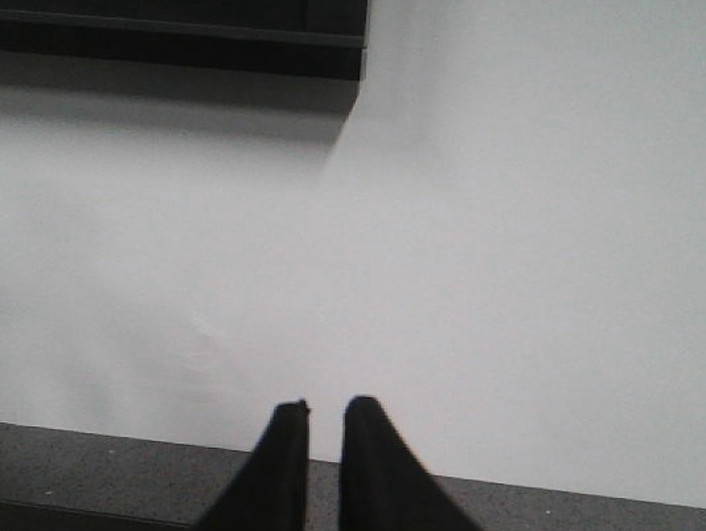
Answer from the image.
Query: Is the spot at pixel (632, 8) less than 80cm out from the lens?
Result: Yes.
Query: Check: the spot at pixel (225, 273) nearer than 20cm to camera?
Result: No.
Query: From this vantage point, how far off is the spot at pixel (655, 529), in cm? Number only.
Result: 50.1
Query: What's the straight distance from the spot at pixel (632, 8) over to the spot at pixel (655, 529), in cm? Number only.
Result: 38.1
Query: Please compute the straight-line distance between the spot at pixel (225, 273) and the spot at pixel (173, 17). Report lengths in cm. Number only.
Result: 19.4
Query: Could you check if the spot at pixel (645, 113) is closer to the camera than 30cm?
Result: No.
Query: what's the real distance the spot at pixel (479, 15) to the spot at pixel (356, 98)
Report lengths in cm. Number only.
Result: 10.3
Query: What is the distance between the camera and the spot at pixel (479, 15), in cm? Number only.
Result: 46.3
